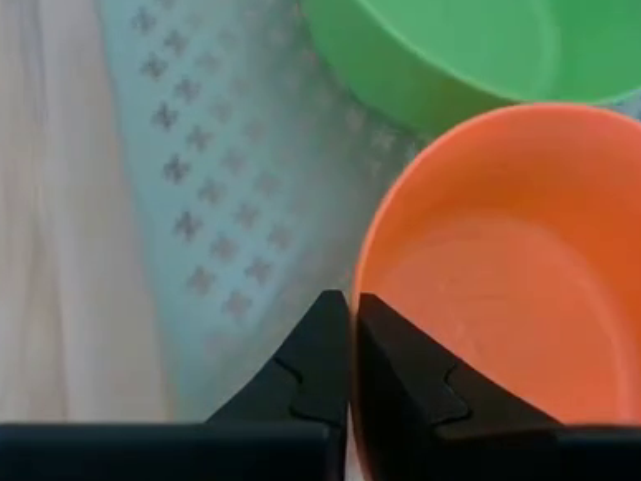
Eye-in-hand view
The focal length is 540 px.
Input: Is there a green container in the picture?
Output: Yes, there is a bright green one at the top right.
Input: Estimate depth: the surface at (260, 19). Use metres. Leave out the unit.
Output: 0.322
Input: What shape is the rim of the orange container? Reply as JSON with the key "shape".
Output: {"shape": "round"}
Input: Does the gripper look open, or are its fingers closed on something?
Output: Closed on the orange container's rim
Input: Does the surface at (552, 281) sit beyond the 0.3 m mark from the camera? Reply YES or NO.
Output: NO
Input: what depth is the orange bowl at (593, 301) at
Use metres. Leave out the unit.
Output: 0.157
